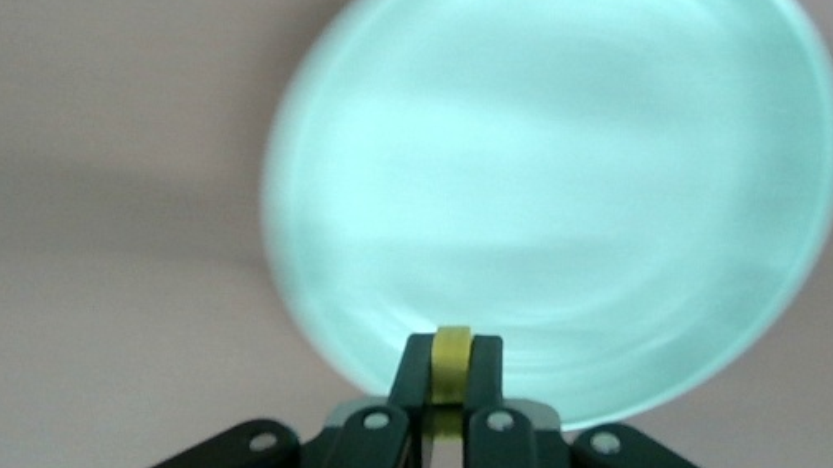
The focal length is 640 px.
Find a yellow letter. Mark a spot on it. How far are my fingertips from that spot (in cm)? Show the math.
Where the fingertips would meet: pixel (457, 376), depth ≈ 16.4 cm
Yellow letter: pixel (450, 362), depth ≈ 14.2 cm
Ahead = object depth - fingertip depth = 14.2 - 16.4 = -2.2 cm
Right of the fingertips ≈ 0.0 cm
Down from the fingertips ≈ -1.1 cm
Straight-line distance = √(ahead² + right² + down²) = √((-2.2)² + 0.0² + (-1.1)²) = 2.5 cm
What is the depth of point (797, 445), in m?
0.322
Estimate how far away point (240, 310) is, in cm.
24.6
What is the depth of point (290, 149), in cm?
19.9
